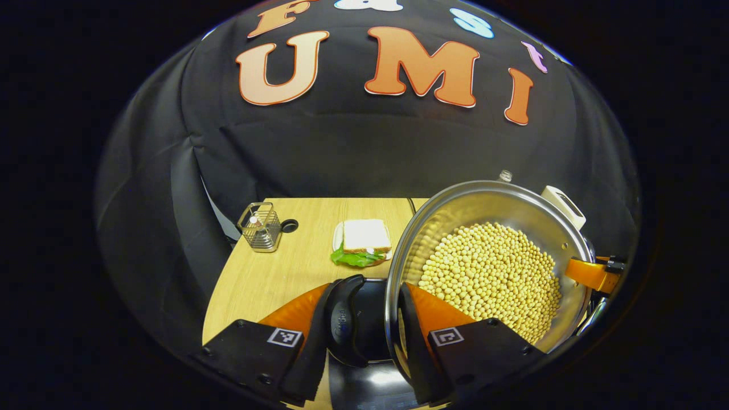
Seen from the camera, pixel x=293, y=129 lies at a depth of 48.9 centimeters.
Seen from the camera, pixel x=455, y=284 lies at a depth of 15.6 centimeters.
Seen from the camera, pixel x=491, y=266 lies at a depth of 16.2 centimeters.
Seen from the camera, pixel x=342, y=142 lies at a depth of 53.0 centimeters.
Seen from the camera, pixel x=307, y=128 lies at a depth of 49.3 centimeters.
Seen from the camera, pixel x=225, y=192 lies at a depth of 59.2 centimeters.
